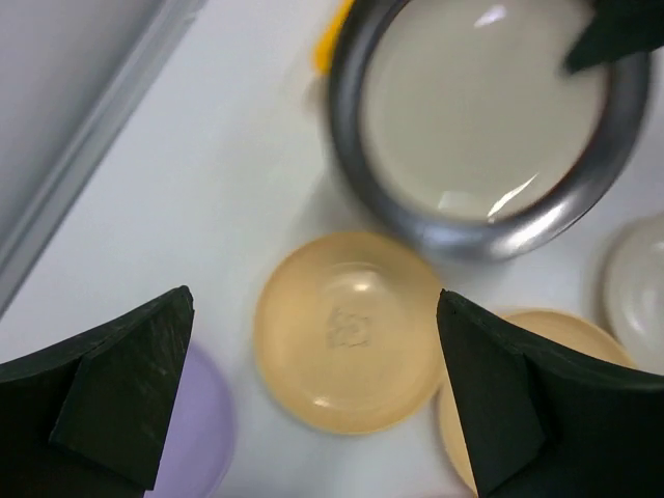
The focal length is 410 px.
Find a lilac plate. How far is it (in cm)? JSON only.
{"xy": [199, 446], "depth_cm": 41.0}
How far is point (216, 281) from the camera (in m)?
0.438
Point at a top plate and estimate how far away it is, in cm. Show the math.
Pixel: (349, 357)
Edge pixels: (348, 233), (348, 433)
Size in pixels = 433 - 233 = 200 px
True size: about 19.8 cm
Distance from the camera = focal length * true size / size in pixels = 410 * 19.8 / 200 = 40.6 cm
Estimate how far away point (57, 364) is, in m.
0.078
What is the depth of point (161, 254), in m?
0.442
